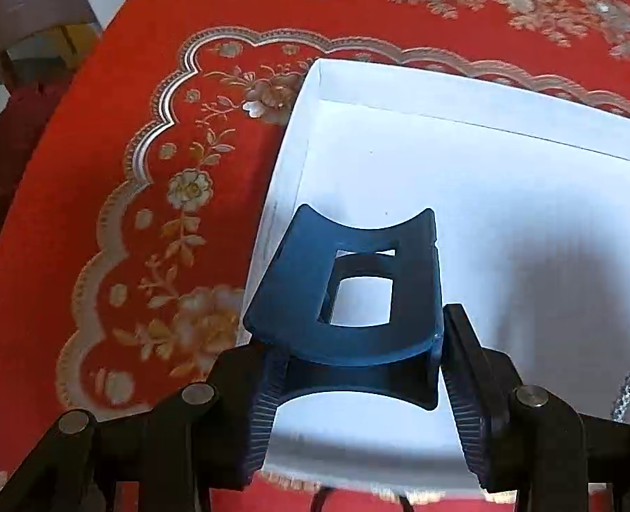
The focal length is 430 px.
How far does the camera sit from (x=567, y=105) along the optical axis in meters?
0.21

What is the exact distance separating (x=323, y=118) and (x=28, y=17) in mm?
754

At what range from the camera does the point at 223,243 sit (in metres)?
0.22

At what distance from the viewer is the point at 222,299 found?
0.21 metres

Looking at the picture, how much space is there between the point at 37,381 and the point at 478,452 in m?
0.22

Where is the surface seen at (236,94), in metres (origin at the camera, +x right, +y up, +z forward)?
(-0.052, 0.102, 0.257)

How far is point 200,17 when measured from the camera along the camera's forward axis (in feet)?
0.95

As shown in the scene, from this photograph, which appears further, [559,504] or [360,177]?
[360,177]

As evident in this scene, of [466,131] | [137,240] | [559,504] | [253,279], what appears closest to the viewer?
[559,504]

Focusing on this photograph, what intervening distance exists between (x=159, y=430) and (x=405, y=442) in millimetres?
137

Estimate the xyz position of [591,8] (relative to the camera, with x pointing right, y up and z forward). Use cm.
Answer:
(27.2, 24.4, 30.7)

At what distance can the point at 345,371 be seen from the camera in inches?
4.56

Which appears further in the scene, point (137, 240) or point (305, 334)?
point (137, 240)

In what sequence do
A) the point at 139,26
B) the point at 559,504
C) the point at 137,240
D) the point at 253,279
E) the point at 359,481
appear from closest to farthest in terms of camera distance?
1. the point at 559,504
2. the point at 359,481
3. the point at 253,279
4. the point at 137,240
5. the point at 139,26

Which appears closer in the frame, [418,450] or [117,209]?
[418,450]

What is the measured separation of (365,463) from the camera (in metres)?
0.18

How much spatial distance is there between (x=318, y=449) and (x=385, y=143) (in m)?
0.17

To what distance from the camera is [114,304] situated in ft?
0.68

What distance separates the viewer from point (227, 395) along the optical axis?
85mm

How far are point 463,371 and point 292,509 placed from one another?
130mm

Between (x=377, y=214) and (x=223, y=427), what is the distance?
0.531 ft

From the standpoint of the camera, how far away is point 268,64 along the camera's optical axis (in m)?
0.27

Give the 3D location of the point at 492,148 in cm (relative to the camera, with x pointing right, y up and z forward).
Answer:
(10.7, 6.5, 23.7)
